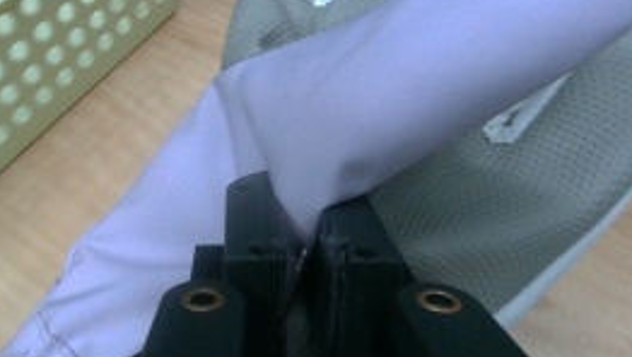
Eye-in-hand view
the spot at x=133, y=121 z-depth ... 26.8cm
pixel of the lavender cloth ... x=404, y=97
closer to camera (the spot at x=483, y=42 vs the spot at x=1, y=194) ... The spot at x=483, y=42
